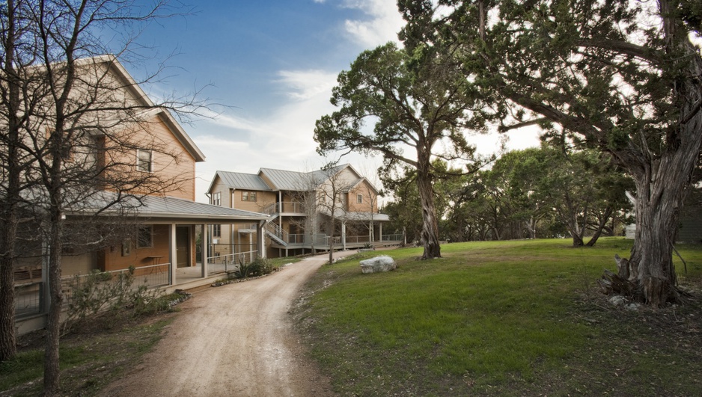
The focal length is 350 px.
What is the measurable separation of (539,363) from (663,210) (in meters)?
4.67

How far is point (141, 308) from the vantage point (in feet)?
32.1

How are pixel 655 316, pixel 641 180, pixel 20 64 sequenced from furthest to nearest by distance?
pixel 641 180 > pixel 655 316 > pixel 20 64

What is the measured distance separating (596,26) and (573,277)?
6.40 metres

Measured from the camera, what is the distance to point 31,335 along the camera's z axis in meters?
8.54

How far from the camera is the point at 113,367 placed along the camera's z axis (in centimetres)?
633

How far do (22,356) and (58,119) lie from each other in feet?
17.0

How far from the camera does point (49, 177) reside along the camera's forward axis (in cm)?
542

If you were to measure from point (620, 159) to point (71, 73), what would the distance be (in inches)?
434

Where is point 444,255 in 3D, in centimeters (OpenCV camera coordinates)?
(494, 299, 1814)

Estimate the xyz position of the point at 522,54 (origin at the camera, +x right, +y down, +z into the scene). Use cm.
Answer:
(392, -328, 788)

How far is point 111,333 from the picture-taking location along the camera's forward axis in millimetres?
8523

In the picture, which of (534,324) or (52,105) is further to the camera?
(534,324)

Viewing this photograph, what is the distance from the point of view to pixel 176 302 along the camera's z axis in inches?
451

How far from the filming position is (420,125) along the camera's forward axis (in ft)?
52.0

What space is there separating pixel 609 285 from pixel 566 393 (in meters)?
4.37

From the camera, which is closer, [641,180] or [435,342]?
[435,342]

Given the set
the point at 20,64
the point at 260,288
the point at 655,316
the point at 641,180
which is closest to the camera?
the point at 20,64

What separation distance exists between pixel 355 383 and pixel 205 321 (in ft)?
18.2

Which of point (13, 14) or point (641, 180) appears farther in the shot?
point (641, 180)

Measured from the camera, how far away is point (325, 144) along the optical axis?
55.2 ft

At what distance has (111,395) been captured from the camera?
522cm

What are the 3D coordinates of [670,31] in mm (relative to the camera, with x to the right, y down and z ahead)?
(6293, -3291, 6805)
